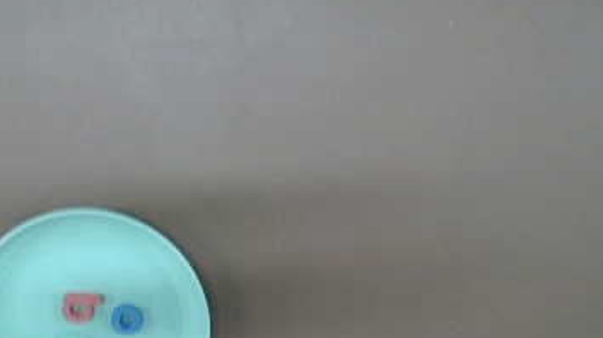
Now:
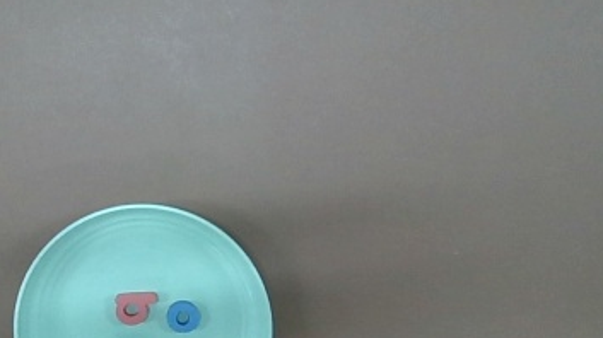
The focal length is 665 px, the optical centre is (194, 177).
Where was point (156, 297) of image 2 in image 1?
[102, 299]
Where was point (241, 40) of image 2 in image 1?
[203, 58]
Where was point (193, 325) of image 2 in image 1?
[136, 327]
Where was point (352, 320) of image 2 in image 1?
[290, 335]
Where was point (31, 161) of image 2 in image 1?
out of view
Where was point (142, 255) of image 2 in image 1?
[92, 258]
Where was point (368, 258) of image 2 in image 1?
[309, 277]
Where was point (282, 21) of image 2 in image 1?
[245, 43]
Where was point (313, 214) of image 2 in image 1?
[260, 231]
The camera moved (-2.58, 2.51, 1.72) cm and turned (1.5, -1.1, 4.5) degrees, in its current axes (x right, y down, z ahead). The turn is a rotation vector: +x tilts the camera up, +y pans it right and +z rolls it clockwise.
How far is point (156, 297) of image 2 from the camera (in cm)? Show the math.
In image 1: (102, 299)
Lens distortion: small
Without the rotation = (102, 299) rotated by (-1.5, 1.1, -4.5) degrees = (125, 323)
Disparity in x = 125 - 156 = -31 px
Pixels from centre = 125 - 194 = -69 px
Depth = (focal length * move right - pixels from centre * move ahead) / disparity = (665 * (-2.58) - (-69) * 1.72) / (-31) = (-1715.7 - (-118.68)) / (-31) = -1597.02 / (-31) = 51.5 cm
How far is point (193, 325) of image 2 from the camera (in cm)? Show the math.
In image 1: (136, 327)
Lens distortion: small
Without the rotation = (136, 327) rotated by (-1.5, 1.1, -4.5) degrees = (161, 349)
Disparity in x = 161 - 193 = -32 px
Pixels from centre = 161 - 194 = -33 px
Depth = (focal length * move right - pixels from centre * move ahead) / disparity = (665 * (-2.58) - (-33) * 1.72) / (-32) = (-1715.7 - (-56.76)) / (-32) = -1658.94 / (-32) = 51.8 cm
